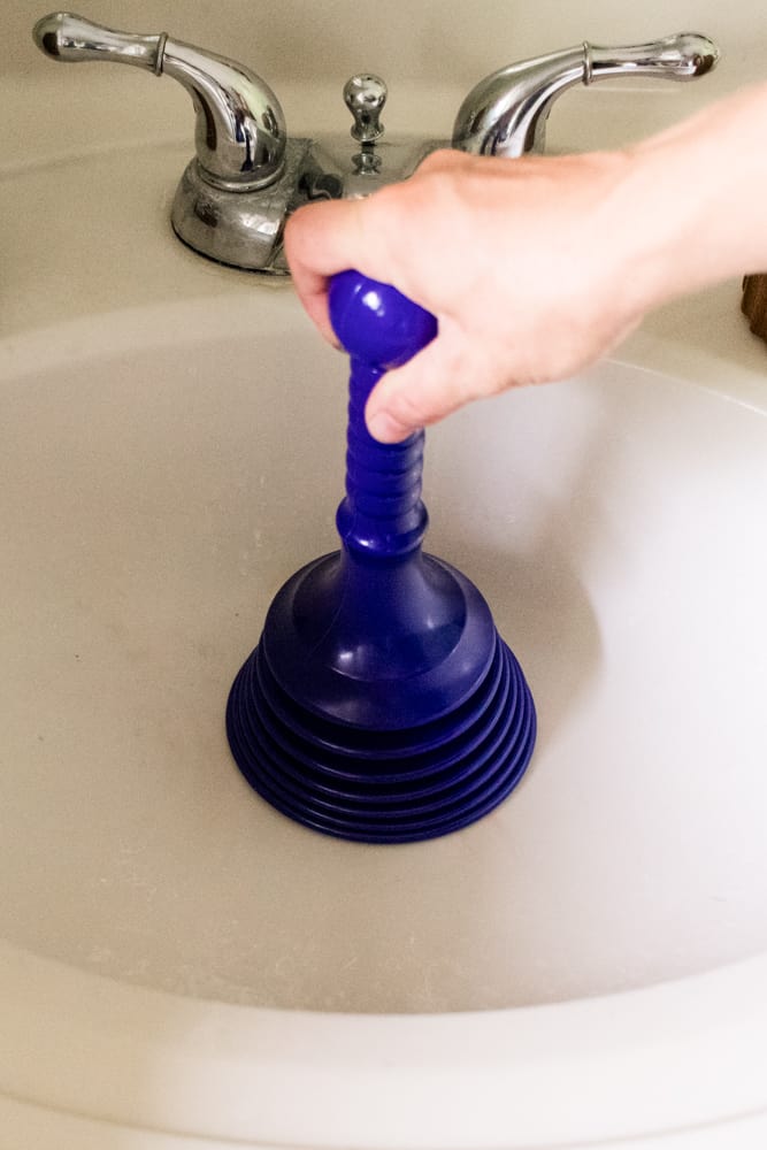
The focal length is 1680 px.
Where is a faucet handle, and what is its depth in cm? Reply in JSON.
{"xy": [547, 76], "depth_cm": 80.6}
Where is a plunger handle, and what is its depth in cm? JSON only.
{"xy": [370, 460], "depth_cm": 72.1}
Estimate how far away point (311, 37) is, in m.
0.93
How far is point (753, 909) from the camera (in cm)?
72.9
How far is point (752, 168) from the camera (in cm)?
58.9
